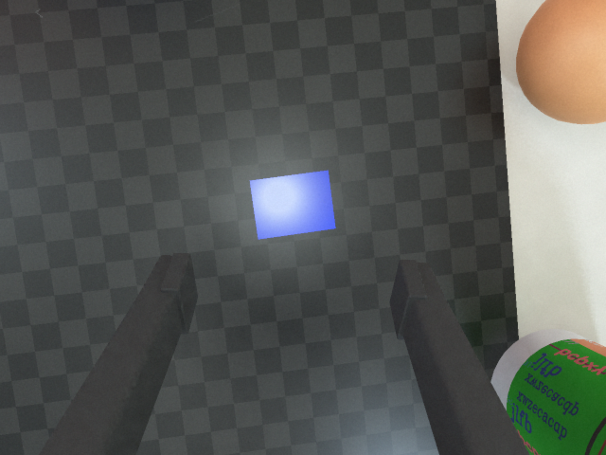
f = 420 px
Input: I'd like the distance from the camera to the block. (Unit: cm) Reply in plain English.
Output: Maybe 17.4 cm.
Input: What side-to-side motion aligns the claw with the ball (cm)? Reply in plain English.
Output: Maybe 9.8 cm right.
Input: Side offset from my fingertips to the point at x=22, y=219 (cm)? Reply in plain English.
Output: Close to 12.2 cm left.
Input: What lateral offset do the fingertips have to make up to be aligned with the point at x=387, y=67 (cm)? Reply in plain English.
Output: I'd say 4.1 cm right.
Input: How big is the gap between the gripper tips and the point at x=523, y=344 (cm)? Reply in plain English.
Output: The gap is 12.5 cm.
